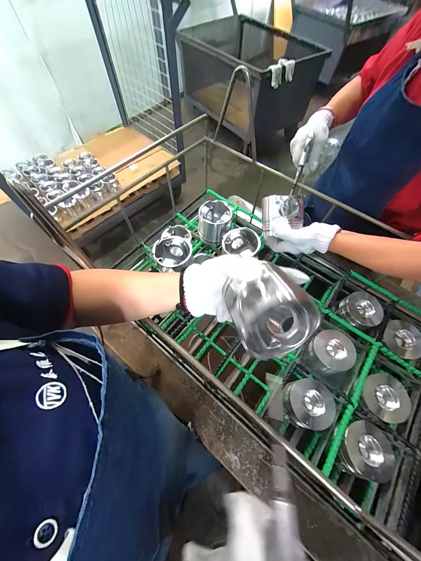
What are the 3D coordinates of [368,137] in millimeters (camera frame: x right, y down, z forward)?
(339, -308, 455)

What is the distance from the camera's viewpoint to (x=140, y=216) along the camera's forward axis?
5.678 ft

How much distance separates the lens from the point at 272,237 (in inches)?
21.21

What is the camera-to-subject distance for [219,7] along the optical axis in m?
1.786

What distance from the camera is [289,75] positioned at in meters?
1.586

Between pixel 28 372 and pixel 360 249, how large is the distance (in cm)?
52.8

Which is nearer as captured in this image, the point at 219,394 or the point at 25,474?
the point at 25,474

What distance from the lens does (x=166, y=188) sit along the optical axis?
1625mm

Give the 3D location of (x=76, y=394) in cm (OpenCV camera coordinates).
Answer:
(-10.7, 9.1, 16.9)

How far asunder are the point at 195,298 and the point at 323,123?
1.774ft

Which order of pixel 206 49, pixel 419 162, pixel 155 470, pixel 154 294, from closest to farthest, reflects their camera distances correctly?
1. pixel 155 470
2. pixel 154 294
3. pixel 419 162
4. pixel 206 49

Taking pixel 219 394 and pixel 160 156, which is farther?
pixel 160 156

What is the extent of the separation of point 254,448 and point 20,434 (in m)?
0.464

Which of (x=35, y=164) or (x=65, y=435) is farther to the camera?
(x=35, y=164)

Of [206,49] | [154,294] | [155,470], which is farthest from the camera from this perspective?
[206,49]

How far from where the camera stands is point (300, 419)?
446mm

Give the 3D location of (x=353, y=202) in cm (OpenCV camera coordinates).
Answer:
(32.8, -18.0, 48.7)

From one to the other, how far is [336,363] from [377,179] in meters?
0.406

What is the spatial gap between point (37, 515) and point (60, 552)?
0.077 feet

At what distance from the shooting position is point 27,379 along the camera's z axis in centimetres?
15.4

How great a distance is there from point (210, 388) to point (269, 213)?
0.450 meters

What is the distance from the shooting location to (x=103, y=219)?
142.6 cm

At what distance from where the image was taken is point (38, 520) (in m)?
0.125
